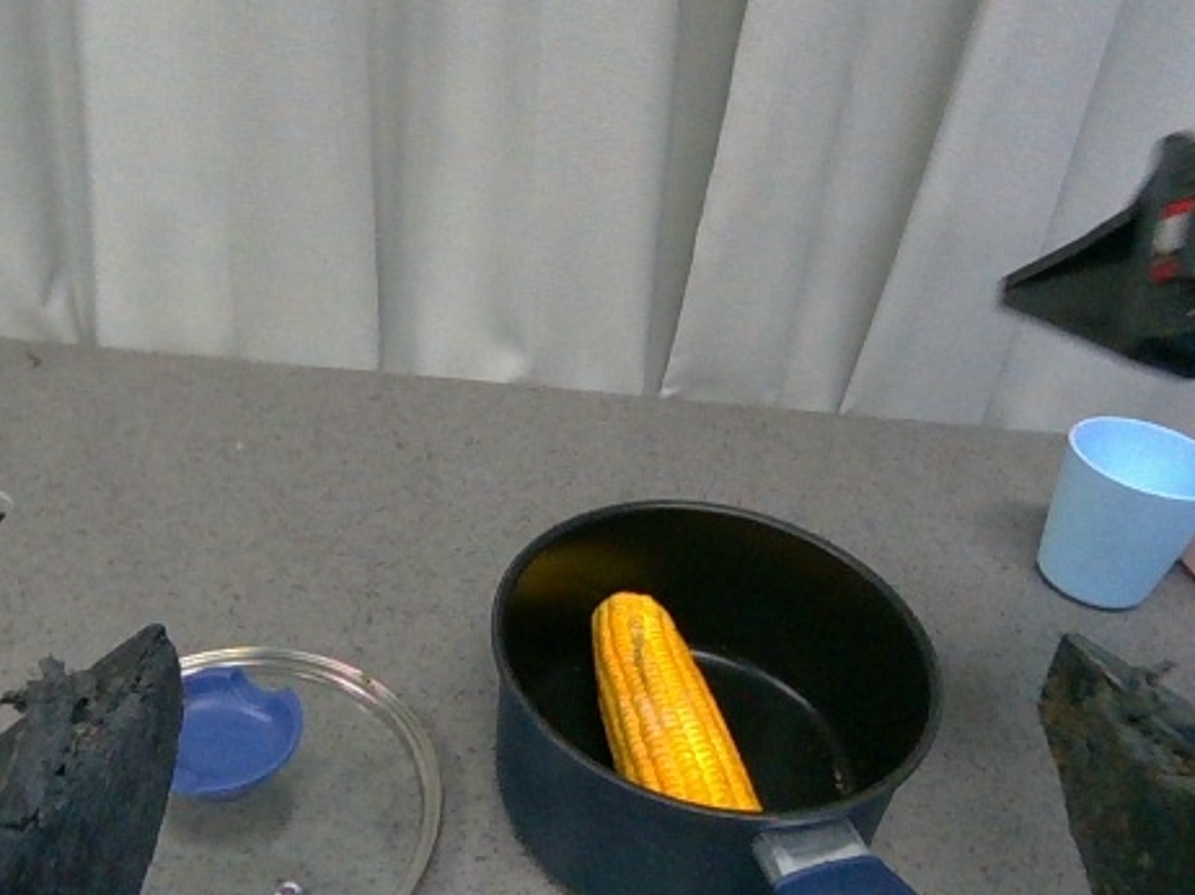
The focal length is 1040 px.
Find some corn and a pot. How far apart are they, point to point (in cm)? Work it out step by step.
Corn: at (668, 733), depth ≈ 38.3 cm
Pot: at (816, 660), depth ≈ 45.6 cm
Difference in the image plane ≈ 7.8 cm
Depth difference = 45.6 - 38.3 = 7.3 cm
Total distance = √(difference in the image plane² + depth difference²) = √(7.8² + 7.3²) = 10.7 cm
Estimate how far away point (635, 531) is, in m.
0.456
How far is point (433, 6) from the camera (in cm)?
59.6
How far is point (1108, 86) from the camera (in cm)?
59.7
